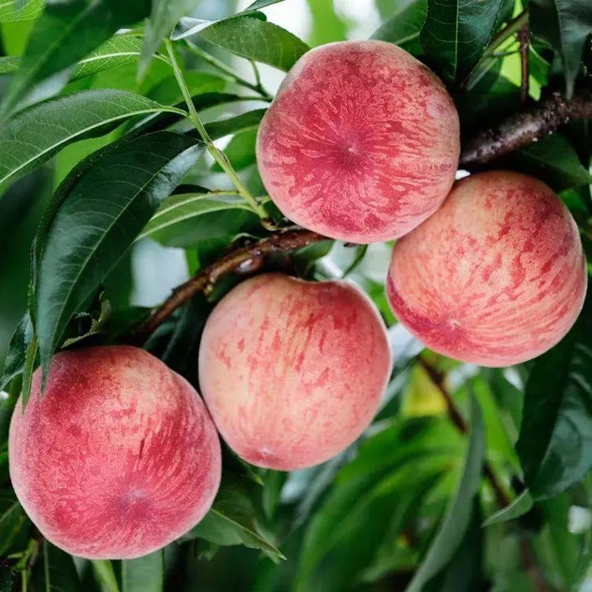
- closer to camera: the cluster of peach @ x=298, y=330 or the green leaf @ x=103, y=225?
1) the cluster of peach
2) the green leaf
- 2
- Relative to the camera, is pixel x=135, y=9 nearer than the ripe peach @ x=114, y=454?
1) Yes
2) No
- 1
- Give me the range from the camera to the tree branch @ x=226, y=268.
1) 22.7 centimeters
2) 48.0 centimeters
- 2
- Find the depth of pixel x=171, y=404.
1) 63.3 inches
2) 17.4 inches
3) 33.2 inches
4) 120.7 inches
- 2
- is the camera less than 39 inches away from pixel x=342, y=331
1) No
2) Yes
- 2
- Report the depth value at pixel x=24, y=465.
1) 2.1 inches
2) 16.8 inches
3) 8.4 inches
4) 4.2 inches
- 2
